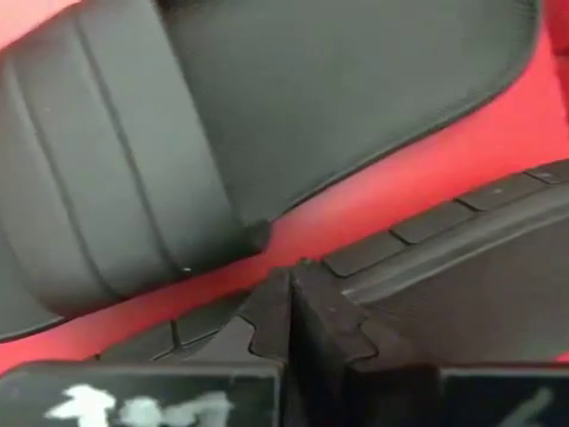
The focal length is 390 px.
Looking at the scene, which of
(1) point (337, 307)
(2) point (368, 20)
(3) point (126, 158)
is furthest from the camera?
(2) point (368, 20)

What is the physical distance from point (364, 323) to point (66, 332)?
0.151 m

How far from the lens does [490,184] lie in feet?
0.509

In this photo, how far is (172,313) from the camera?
0.171 meters

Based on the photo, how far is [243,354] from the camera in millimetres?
59

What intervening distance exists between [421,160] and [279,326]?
0.136 meters

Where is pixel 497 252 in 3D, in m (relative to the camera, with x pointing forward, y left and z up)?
(0.134, -0.070, -0.013)

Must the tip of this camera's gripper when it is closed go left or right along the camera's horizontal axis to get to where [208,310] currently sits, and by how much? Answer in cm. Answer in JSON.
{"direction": "left", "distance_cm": 2.9}

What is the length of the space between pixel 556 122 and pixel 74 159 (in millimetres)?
202

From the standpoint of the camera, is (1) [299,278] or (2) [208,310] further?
(2) [208,310]

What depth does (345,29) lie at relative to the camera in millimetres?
140

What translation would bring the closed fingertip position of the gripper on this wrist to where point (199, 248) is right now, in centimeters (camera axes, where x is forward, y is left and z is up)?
(0.4, 2.6, 0.9)

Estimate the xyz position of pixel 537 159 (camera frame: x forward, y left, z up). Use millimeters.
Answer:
(188, -116, 25)

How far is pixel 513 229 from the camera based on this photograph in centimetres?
13.5

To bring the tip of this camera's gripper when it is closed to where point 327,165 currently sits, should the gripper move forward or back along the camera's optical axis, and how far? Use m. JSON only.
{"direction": "forward", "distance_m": 0.038}

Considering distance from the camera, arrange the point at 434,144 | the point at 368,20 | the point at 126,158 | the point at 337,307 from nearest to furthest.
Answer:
the point at 337,307, the point at 126,158, the point at 368,20, the point at 434,144

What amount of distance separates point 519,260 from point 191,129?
0.115 meters

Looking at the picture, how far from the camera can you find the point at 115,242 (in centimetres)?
10.8

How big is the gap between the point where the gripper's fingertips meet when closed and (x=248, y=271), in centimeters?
6.8

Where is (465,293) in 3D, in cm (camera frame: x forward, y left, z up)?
(13.3, -6.0, -2.7)

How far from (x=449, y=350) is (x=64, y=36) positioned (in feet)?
0.503

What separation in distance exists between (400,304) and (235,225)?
0.195ft

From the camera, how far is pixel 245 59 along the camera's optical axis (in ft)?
0.455

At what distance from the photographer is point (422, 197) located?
0.183m

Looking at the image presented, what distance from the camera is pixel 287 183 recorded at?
14.6 centimetres

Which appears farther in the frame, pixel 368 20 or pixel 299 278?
pixel 368 20
